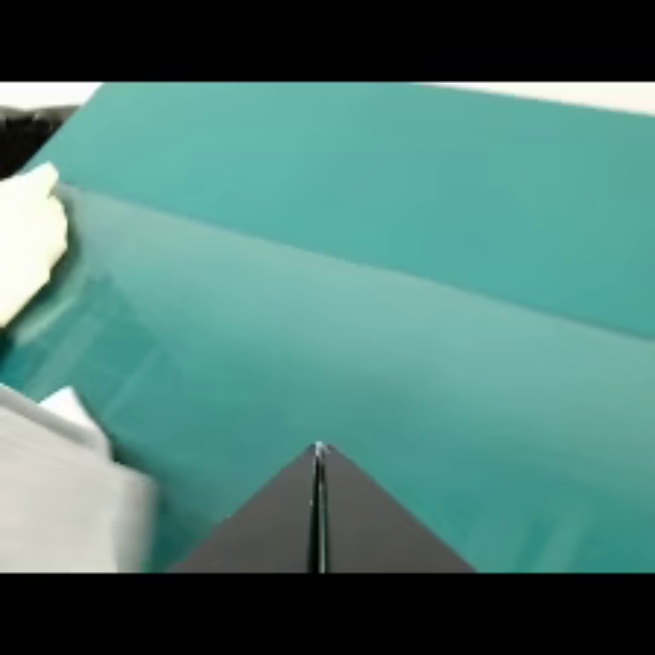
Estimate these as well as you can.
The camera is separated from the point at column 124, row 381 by 72.3 cm.
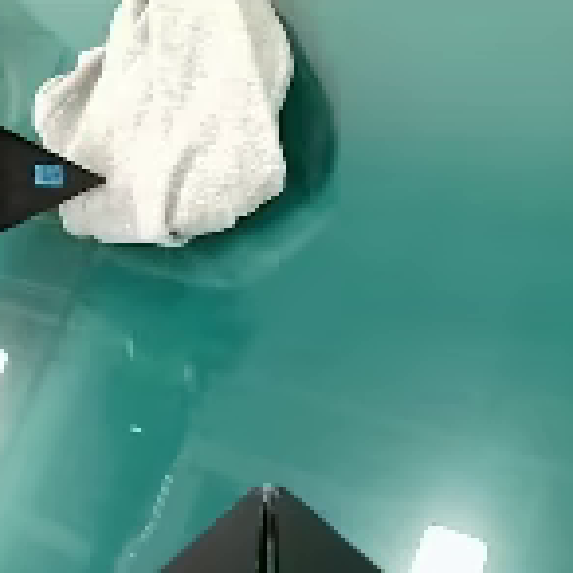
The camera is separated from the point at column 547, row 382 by 42.4 cm.
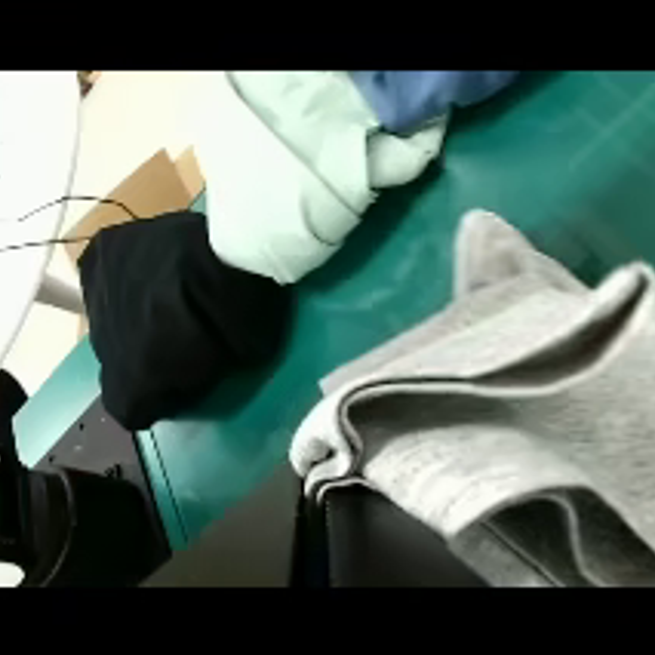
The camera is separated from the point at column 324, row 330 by 48.1 cm.
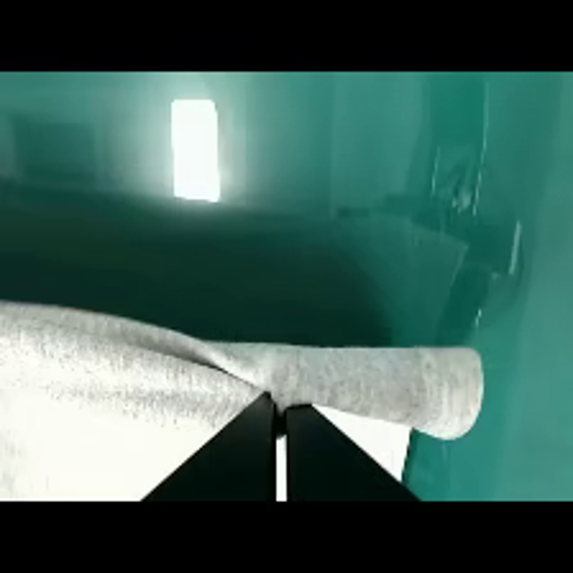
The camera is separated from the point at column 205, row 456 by 12.4 cm.
